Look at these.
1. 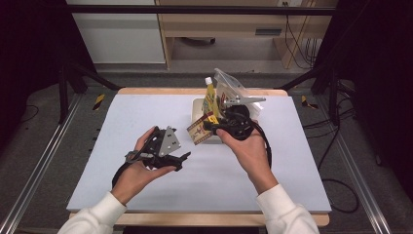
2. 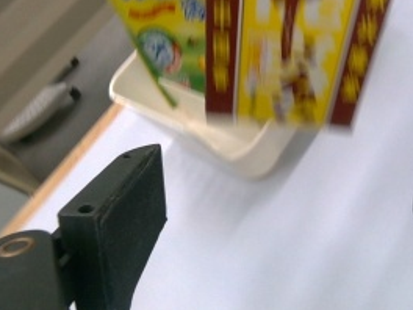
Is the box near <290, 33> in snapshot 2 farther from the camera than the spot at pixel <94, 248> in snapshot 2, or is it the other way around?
From the camera's viewpoint, the farther of the box near <290, 33> in snapshot 2 and the spot at pixel <94, 248> in snapshot 2 is the box near <290, 33> in snapshot 2.
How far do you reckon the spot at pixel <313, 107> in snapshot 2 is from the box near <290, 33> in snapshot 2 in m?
From the spot at pixel <313, 107> in snapshot 2 to the box near <290, 33> in snapshot 2 it is 0.035 meters.
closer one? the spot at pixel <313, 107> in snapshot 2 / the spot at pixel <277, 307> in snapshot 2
Measured from the camera, the closer of the spot at pixel <313, 107> in snapshot 2 and the spot at pixel <277, 307> in snapshot 2 is the spot at pixel <313, 107> in snapshot 2.
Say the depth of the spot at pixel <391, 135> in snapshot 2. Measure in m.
The camera is separated from the spot at pixel <391, 135> in snapshot 2 by 0.245 meters.
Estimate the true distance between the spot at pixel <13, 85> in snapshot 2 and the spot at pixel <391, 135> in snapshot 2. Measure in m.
A string stretched from the spot at pixel <13, 85> in snapshot 2 to the spot at pixel <391, 135> in snapshot 2 would measure 1.360 meters.
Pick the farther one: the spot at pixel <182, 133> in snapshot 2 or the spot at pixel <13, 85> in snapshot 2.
Depth comparison of the spot at pixel <182, 133> in snapshot 2 and the spot at pixel <13, 85> in snapshot 2: the farther is the spot at pixel <13, 85> in snapshot 2.
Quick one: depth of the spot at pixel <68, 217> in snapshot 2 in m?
The camera is separated from the spot at pixel <68, 217> in snapshot 2 by 0.069 meters.
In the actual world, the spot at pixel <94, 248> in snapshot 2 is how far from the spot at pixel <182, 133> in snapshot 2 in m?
In the real scene, the spot at pixel <94, 248> in snapshot 2 and the spot at pixel <182, 133> in snapshot 2 are separated by 0.192 meters, point to point.
